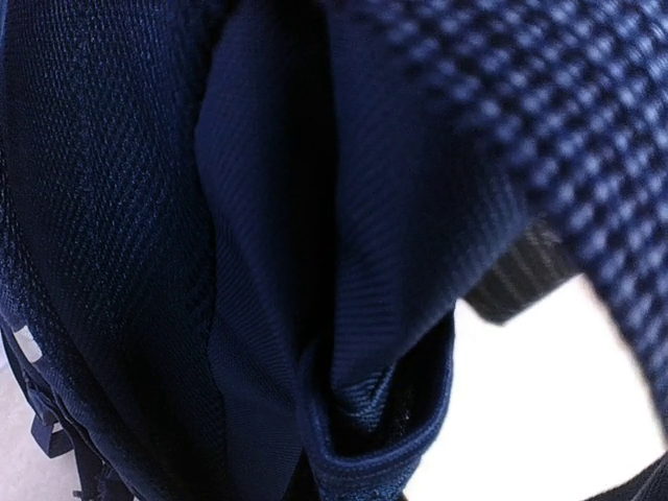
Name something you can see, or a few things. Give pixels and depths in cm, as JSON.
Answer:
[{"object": "folded pocket hem", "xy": [366, 466], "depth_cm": 6.0}]

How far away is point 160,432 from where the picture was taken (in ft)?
0.38

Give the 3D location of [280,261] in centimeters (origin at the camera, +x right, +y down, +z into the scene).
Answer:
(-1.1, 0.2, 7.3)

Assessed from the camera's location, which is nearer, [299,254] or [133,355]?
[299,254]

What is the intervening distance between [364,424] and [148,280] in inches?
2.83

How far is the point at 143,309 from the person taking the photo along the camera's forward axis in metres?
0.10

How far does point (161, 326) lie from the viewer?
104 mm

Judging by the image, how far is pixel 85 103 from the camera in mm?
84

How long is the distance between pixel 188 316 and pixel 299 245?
51mm

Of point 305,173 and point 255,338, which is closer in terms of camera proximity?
point 305,173

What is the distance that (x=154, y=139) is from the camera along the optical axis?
85mm

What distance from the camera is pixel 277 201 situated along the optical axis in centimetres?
7.0

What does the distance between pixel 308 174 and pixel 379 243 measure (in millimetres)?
20

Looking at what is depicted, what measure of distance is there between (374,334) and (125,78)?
0.298ft

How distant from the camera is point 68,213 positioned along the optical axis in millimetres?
92

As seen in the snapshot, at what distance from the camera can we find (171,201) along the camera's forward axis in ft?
0.30

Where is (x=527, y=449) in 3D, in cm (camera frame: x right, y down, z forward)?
(13.3, 13.7, 20.4)
